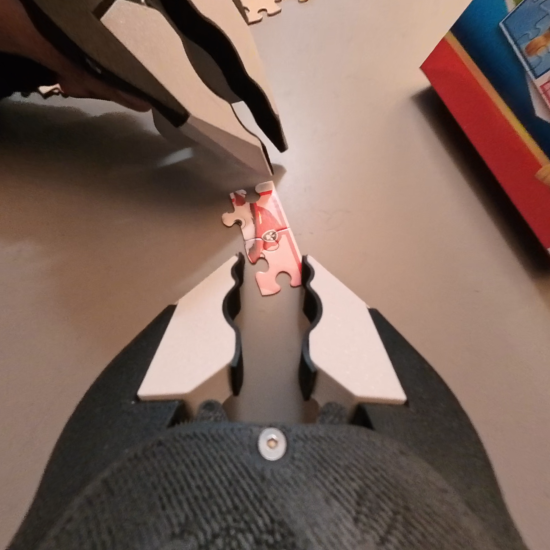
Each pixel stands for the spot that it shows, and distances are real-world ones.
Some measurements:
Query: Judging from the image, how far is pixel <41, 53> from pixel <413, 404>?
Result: It's about 20.7 cm.
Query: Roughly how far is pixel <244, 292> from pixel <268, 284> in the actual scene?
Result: roughly 1.6 cm
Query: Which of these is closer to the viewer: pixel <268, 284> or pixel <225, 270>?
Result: Pixel <225, 270> is closer to the camera.
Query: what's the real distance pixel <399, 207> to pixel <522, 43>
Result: My estimate is 10.7 cm.
